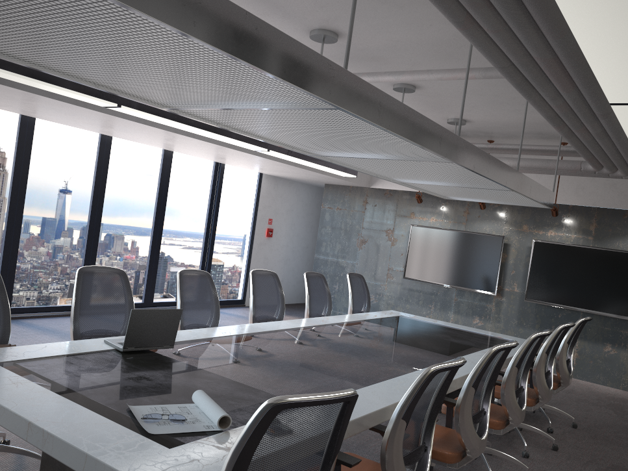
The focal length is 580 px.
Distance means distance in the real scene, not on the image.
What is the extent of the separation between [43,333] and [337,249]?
219 inches

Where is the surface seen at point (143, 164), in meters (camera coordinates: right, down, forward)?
(-2.59, -1.08, 8.76)

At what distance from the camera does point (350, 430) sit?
289 centimetres

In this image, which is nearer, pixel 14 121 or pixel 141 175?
pixel 14 121

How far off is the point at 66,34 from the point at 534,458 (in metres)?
4.70

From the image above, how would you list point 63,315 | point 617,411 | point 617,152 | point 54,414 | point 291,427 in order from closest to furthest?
point 291,427 < point 54,414 < point 617,152 < point 617,411 < point 63,315

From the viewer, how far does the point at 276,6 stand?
14.7ft

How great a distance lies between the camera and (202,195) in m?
9.85

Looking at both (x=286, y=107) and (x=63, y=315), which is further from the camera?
(x=63, y=315)

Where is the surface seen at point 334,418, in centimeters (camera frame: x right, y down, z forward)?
(7, 66, 208)

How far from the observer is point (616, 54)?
6.81ft

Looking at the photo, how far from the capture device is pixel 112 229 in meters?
8.43

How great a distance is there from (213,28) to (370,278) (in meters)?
8.61

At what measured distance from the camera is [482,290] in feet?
30.2

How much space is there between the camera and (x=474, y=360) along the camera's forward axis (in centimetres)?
487

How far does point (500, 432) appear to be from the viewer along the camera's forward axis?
4.34 meters

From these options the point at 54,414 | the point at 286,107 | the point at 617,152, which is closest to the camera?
the point at 54,414

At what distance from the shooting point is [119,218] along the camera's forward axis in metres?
8.51

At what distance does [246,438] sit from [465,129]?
23.5 ft

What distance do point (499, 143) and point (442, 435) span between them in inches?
242

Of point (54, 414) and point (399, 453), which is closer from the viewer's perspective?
point (54, 414)

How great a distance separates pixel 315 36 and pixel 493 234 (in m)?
5.36

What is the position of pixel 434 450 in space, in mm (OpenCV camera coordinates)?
(722, 1291, 3466)
